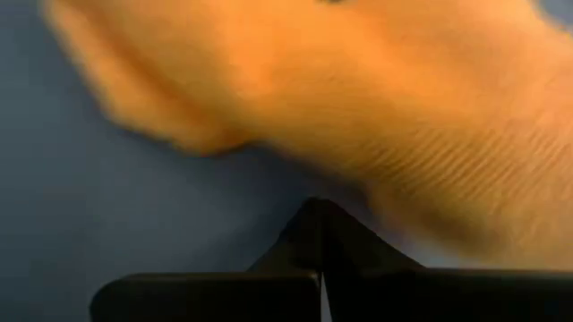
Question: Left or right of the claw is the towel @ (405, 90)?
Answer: Right.

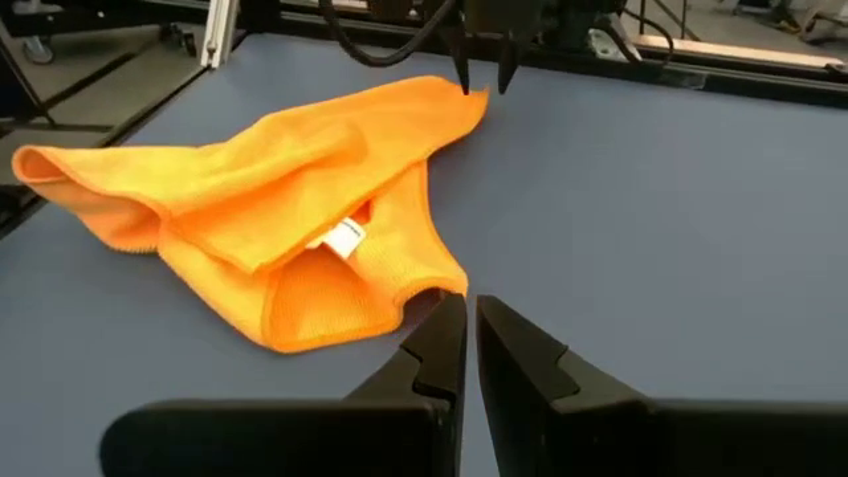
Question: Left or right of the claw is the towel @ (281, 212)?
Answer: Left.

